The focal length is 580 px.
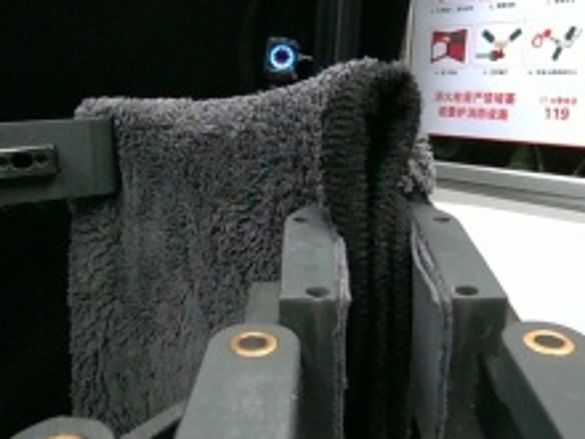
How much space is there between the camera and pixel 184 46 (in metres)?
1.192

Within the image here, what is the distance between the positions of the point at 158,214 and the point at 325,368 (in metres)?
0.104

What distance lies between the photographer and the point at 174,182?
16.5 cm

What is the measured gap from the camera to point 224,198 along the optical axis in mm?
144

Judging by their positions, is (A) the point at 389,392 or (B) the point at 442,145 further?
(B) the point at 442,145

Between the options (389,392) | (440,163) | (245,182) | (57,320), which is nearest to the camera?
(389,392)

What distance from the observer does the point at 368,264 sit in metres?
0.094

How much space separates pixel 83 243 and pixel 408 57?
1.409m

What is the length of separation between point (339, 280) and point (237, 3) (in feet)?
4.136

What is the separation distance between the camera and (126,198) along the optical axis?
180 mm

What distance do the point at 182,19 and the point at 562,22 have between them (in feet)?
2.607

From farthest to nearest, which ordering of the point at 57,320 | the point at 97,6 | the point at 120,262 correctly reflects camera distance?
the point at 57,320
the point at 97,6
the point at 120,262

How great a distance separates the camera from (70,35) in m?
1.043

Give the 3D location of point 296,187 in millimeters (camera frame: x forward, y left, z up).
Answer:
(117, -1, 6)

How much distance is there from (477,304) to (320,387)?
23mm

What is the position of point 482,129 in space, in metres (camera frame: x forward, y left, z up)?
(1.366, -0.457, 0.217)

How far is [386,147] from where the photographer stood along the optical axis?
0.097 meters

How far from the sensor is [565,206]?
1.247 m

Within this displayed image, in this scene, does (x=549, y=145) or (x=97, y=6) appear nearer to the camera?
(x=97, y=6)

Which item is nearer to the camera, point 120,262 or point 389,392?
point 389,392

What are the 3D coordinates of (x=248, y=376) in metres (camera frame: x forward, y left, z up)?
(0.063, 0.005, -0.017)

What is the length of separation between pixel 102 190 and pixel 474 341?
0.134 metres

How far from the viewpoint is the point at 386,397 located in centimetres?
9.2
